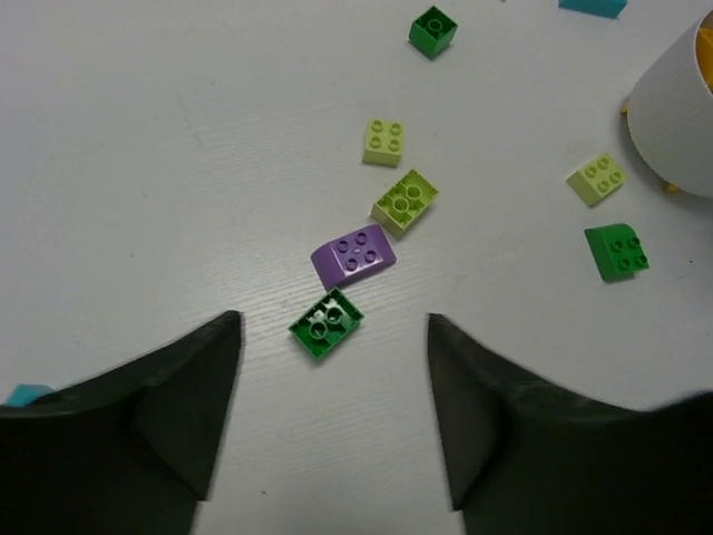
After swapping the purple brick at column 358, row 255 with the green lego at column 615, row 245, is the purple brick at column 358, row 255 on the left or right side of the green lego at column 615, row 245, as seen by the camera?
A: left
B: right

B: right

Filling the blank in 'the dark green brick at column 431, row 32 is to the ___ of the green lego at column 615, row 245', which word makes it false, right or left?
A: right
B: left

A: right

If you scatter-plot the objects' pixel coordinates on matplotlib's default y-up axes without inverting them, which of the dark green brick at column 431, row 32 or the green lego at column 615, row 245 is plotted lower?
A: the dark green brick
B: the green lego

A: the dark green brick

